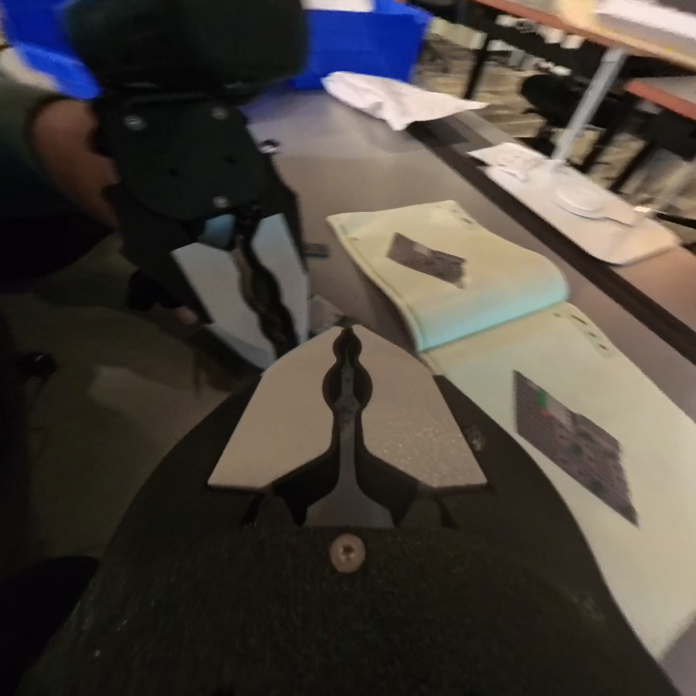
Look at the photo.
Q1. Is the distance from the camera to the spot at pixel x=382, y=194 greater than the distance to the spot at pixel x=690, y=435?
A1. Yes

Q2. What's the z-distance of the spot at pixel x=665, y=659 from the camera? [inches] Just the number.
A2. 5.8

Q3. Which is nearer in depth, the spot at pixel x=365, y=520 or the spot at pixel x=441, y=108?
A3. spot at pixel x=365, y=520

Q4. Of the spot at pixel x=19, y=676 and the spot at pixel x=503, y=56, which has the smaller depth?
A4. spot at pixel x=19, y=676

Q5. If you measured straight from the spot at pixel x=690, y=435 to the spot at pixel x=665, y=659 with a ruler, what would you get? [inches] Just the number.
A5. 6.0

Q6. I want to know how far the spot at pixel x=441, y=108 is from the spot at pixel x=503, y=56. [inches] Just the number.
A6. 211.3

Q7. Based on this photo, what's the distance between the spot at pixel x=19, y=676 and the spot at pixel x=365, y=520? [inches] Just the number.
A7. 5.8

